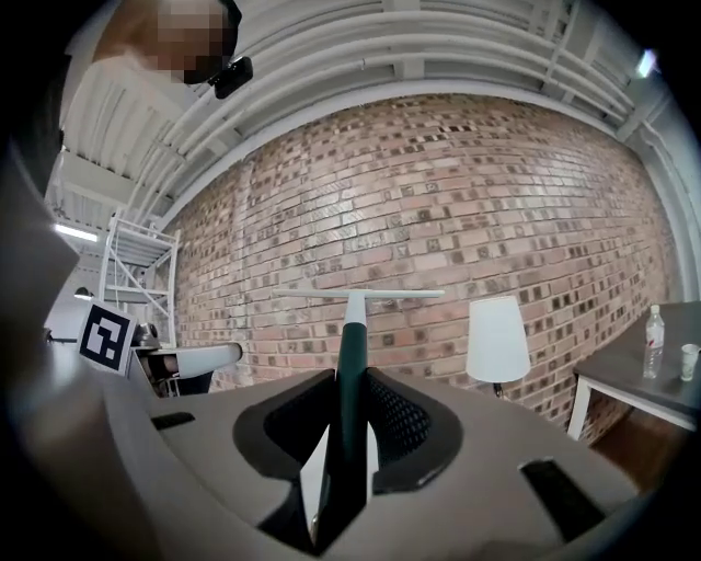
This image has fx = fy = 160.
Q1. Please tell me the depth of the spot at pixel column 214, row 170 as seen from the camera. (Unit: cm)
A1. 108.6 centimetres

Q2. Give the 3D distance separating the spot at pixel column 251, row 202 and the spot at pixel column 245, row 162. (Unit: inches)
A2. 18.1 inches

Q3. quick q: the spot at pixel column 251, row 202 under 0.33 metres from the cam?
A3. no

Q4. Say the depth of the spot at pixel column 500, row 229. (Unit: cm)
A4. 47.8 centimetres

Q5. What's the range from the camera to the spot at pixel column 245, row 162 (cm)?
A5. 93.3 centimetres

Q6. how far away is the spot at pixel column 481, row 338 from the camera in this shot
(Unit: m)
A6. 0.304 metres

